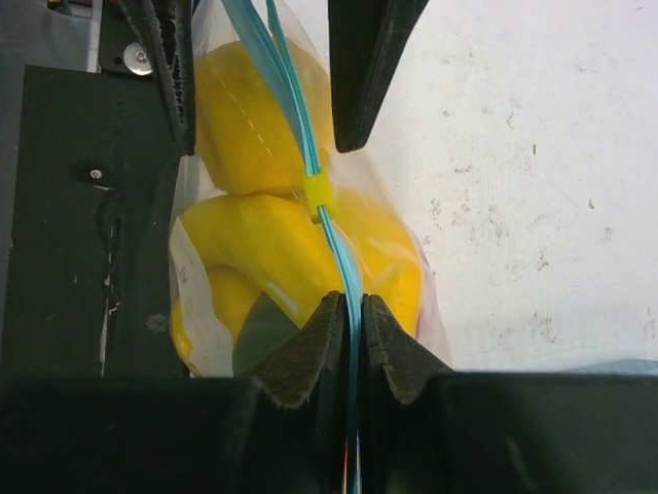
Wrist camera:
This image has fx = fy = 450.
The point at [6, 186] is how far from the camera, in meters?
Looks like 0.367 meters.
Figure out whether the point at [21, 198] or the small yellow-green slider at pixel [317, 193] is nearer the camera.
The small yellow-green slider at pixel [317, 193], by the look of it.
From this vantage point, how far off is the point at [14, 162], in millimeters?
Its depth is about 369 millimeters.
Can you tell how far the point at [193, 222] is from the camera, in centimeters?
I'd say 19.9 centimeters.
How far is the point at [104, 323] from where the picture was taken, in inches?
Its depth is about 14.5 inches.
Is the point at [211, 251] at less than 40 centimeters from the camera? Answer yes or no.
yes
